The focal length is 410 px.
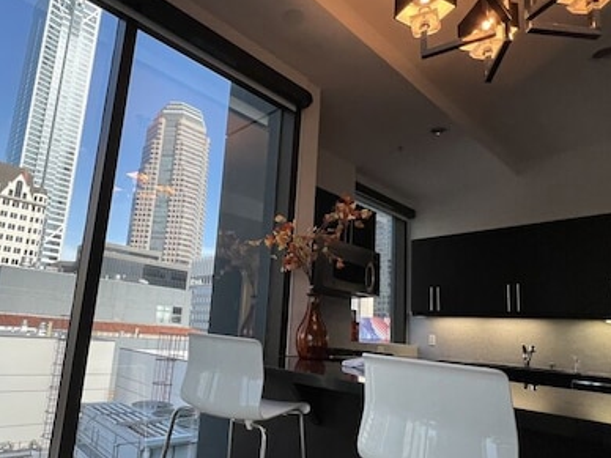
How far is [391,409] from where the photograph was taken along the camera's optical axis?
1041mm

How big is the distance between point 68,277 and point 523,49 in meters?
3.04

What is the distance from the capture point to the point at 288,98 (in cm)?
291

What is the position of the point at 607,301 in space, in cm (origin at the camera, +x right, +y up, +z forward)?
(249, -63, 371)

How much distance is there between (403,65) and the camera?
2982mm

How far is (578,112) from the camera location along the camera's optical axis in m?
3.71

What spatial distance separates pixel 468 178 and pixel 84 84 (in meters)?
4.01

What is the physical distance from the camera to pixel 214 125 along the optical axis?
2653mm

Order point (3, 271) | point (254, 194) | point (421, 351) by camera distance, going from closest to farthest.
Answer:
point (3, 271) < point (254, 194) < point (421, 351)

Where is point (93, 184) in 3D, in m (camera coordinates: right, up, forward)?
(-1.03, 0.21, 1.91)

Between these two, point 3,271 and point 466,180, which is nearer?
point 3,271

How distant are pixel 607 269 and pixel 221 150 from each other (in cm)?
341

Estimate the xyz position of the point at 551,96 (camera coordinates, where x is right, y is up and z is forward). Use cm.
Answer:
(184, 99, 345)

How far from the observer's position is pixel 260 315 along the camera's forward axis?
268cm

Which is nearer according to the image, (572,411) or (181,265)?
(572,411)

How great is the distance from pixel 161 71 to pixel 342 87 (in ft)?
4.35

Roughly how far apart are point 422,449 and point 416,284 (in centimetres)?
409

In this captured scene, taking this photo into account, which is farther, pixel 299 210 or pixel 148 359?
pixel 299 210

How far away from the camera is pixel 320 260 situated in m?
3.19

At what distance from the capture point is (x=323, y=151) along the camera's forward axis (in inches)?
159

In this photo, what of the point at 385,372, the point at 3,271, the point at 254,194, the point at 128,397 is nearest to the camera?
the point at 385,372

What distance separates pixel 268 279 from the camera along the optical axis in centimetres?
277

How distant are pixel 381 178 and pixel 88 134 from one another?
338cm
